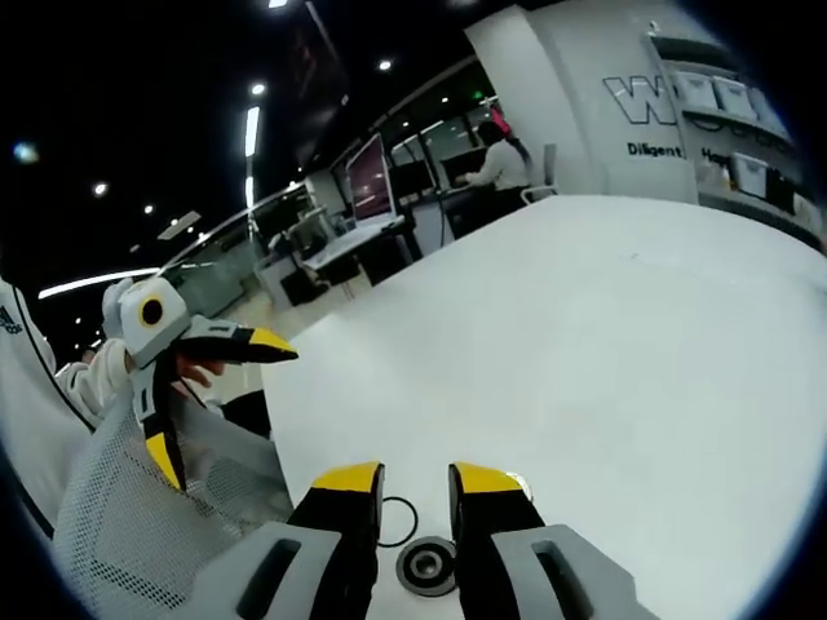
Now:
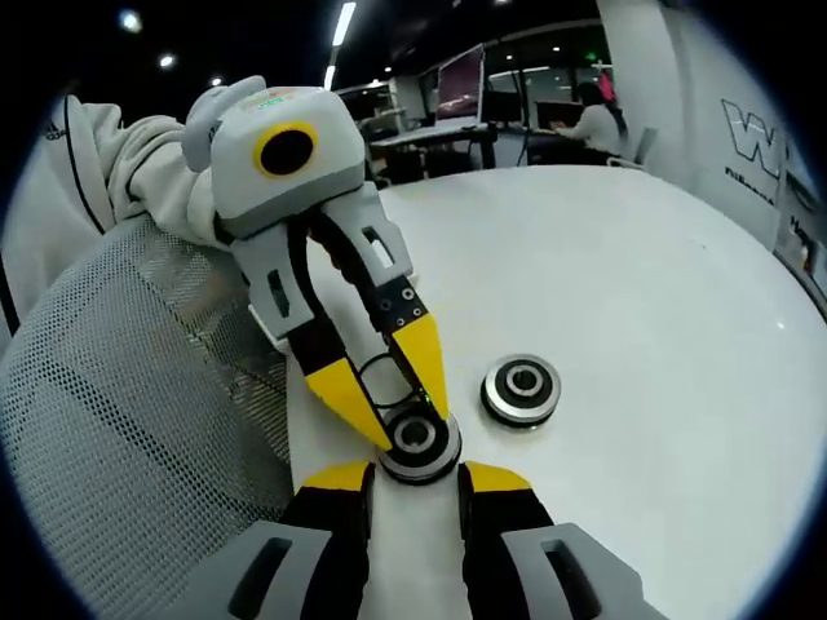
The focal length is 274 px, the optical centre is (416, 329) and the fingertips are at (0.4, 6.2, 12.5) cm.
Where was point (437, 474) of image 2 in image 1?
[448, 590]
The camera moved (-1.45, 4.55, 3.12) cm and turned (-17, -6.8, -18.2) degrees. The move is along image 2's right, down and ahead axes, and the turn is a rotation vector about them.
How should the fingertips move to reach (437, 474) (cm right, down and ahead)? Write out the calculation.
Match in image 1: (448, 590)
Lens distortion: too large to triangulate
Estimated depth ~ 11.1 cm
Right of the camera ~ 0.9 cm
Down from the camera ~ 6.6 cm
From the fingertips = (right, down, depth) - fingertips = (0.9, 6.6, 11.1) - (0.4, 6.2, 12.5) = (0.5, 0.4, -1.4) cm
Between the fingers? yes
